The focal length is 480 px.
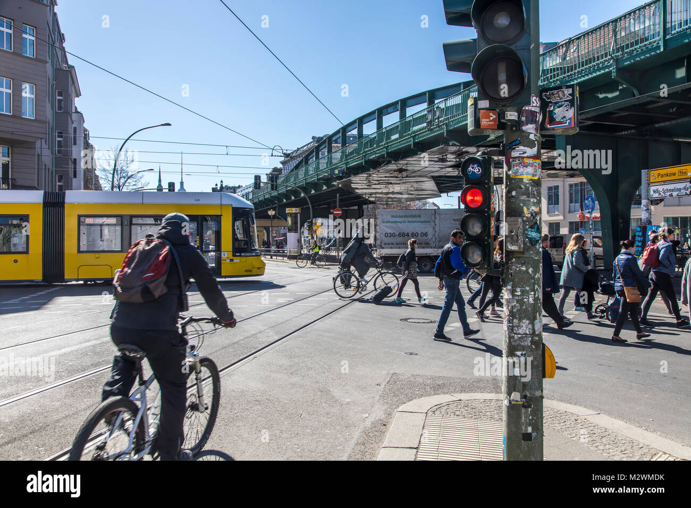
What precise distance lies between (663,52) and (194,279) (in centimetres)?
1340

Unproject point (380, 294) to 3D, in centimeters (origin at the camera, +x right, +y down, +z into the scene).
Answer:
(92, 106, 1252)

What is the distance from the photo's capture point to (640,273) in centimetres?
777

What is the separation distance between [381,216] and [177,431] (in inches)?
993

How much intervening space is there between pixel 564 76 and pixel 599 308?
811 centimetres

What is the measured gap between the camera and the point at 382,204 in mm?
53188

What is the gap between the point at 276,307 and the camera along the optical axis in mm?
11453

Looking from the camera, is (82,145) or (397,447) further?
(82,145)

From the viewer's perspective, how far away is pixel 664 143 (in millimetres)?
17109

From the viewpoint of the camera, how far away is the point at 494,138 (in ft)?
61.1

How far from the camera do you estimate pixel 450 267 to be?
8.35 m

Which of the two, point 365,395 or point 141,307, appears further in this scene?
point 365,395

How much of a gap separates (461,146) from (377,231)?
28.3 feet

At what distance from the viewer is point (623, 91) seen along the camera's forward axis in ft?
44.8

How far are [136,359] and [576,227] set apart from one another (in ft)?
160

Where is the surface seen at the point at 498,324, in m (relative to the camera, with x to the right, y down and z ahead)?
(3.05, 1.41, 9.52)

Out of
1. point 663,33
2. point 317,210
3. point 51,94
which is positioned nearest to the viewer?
point 663,33

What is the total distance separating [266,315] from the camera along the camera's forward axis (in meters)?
10.3

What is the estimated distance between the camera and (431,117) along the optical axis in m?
20.7

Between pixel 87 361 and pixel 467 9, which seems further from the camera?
pixel 87 361

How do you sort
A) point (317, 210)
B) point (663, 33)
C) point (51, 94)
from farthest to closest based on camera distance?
point (317, 210), point (51, 94), point (663, 33)
